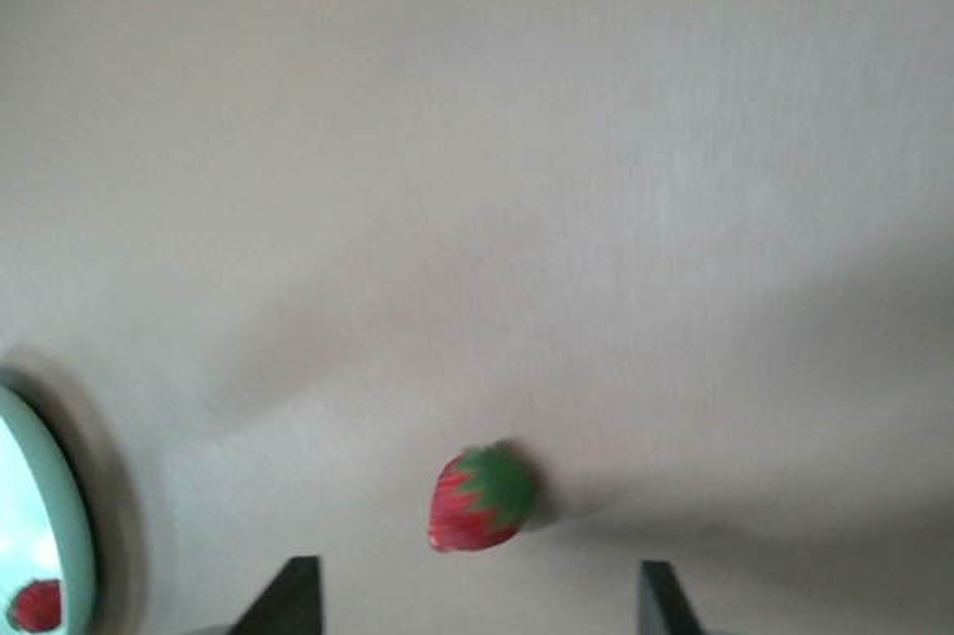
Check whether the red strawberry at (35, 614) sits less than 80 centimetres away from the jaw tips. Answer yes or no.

Yes.

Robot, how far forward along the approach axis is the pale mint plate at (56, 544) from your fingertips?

16 centimetres.

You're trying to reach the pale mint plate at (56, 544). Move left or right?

Left.

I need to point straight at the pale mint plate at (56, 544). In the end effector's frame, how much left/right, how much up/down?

Left: 23 centimetres and down: 6 centimetres.

